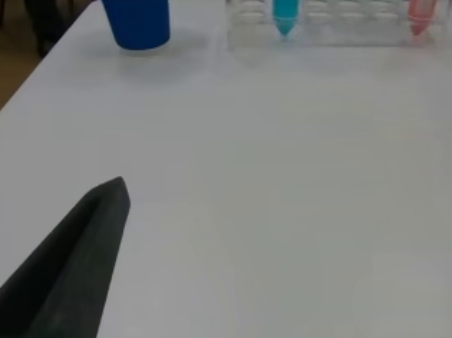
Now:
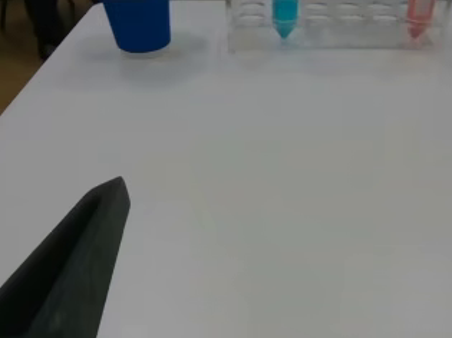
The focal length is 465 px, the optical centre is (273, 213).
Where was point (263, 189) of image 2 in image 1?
[263, 188]
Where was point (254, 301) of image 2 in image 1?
[255, 302]
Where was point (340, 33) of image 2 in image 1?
[341, 30]
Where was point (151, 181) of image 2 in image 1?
[150, 179]
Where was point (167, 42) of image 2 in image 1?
[166, 39]
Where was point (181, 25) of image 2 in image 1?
[180, 22]
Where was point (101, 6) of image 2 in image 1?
[99, 3]
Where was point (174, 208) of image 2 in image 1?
[174, 207]
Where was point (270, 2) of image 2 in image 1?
out of view
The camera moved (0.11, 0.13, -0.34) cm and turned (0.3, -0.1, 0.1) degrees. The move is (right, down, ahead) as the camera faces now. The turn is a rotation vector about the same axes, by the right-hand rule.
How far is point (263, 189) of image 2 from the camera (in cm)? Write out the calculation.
Match in image 1: (263, 188)
Lens distortion: small
With the camera's turn undone = (263, 188) rotated by (-0.3, 0.1, -0.1) degrees = (264, 190)
Disparity in x = 264 − 263 = 1 px, too small to triangulate
Depth ≈ 34.0 cm
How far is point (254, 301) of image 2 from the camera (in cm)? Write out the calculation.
Match in image 1: (255, 302)
Lens distortion: small
With the camera's turn undone = (255, 302) rotated by (-0.3, 0.1, -0.1) degrees = (256, 305)
Disparity in y = 305 − 301 = 4 px, too small to triangulate
Depth ≈ 26.9 cm
